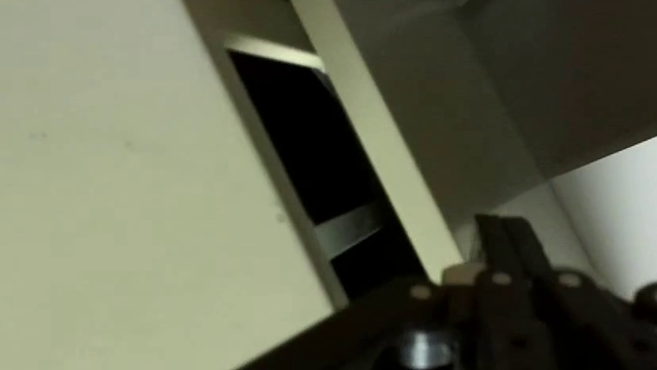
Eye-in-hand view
distance from camera to the point at (482, 260) (meters) = 0.140
the point at (528, 321) camera distance (meters) = 0.100
point-to-point distance the point at (482, 260)–the point at (498, 225) (meters) = 0.018
3D distance between the point at (528, 321) and the point at (57, 265) (meters) = 0.157
the point at (498, 225) camera distance (meters) = 0.154
measured depth of the point at (4, 149) (meters) = 0.201
